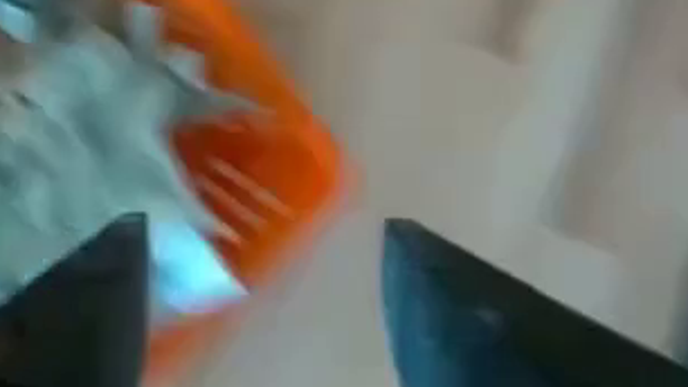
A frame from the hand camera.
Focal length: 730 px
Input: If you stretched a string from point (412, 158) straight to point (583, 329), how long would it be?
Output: 8 in
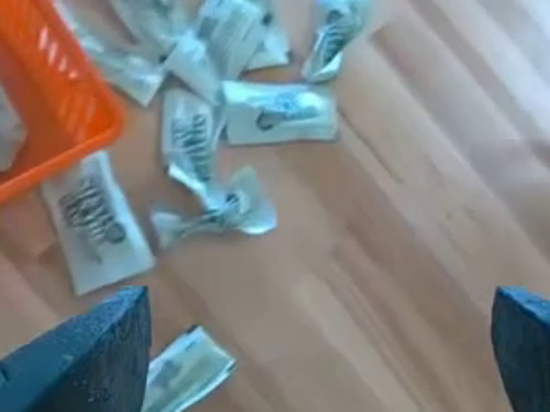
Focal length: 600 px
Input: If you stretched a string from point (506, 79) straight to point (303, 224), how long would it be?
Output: 7 in
